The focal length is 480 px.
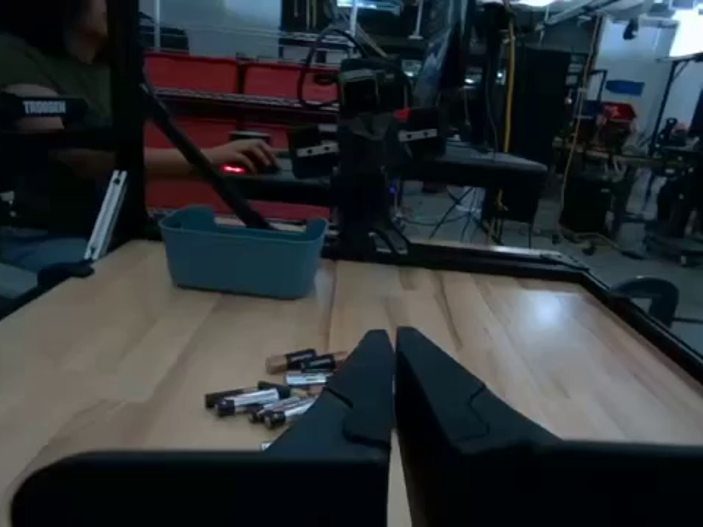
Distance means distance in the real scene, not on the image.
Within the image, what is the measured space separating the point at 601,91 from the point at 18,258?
5105 millimetres

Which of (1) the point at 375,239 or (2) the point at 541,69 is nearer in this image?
(1) the point at 375,239

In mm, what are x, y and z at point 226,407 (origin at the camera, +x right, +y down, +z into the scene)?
(-96, 111, 363)

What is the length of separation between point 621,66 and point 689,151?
113.5cm

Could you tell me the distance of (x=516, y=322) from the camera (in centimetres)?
59.6

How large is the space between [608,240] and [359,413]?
16.266 feet

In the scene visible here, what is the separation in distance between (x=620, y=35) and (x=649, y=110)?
769 millimetres

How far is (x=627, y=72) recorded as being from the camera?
15.418 feet

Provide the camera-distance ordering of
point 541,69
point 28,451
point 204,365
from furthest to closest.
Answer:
point 541,69, point 204,365, point 28,451

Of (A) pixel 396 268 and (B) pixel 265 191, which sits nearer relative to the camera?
(A) pixel 396 268

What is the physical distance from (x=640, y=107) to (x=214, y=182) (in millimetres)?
5192

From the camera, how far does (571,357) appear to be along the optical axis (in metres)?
0.526

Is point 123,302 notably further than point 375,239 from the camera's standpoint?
No

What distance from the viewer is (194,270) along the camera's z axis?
572mm

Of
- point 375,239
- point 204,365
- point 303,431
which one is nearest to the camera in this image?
point 303,431

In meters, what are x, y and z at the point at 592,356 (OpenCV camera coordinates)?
(0.263, 0.102, 0.531)

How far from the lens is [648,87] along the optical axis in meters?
4.685

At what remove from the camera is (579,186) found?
14.732 ft

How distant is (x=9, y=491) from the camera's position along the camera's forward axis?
276 millimetres

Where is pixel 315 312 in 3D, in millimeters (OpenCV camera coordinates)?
(-43, 58, 565)

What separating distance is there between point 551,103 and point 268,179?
3.200m

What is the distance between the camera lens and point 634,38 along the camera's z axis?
464.1cm

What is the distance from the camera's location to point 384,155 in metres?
0.543
